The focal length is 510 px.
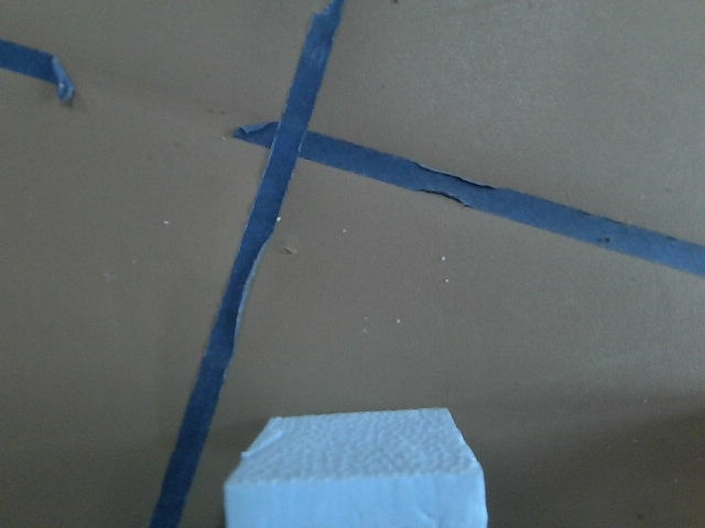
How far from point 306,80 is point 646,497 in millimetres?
182

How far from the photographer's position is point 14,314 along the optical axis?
0.588 feet

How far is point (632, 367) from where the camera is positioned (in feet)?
0.557

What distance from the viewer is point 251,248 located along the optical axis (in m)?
0.177

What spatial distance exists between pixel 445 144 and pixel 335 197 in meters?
0.042

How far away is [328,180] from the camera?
17.6cm

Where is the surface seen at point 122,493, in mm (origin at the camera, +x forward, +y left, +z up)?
(176, 80, -80)

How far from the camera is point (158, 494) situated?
0.574ft

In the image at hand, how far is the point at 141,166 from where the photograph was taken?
17.9cm

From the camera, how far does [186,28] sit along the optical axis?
18.0 centimetres

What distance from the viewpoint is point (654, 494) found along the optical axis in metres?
0.168

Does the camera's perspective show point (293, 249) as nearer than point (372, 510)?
No

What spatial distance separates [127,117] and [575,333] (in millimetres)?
172

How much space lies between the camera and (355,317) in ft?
0.572

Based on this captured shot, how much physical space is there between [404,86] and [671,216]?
10.0 cm

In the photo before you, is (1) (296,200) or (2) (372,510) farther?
(1) (296,200)

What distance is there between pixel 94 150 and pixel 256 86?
62 mm

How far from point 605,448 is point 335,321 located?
99 millimetres

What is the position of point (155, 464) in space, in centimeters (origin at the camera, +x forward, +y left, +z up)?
(17.5, 6.8, -7.0)

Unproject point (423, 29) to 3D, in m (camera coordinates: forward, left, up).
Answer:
(0.176, -0.024, 0.081)
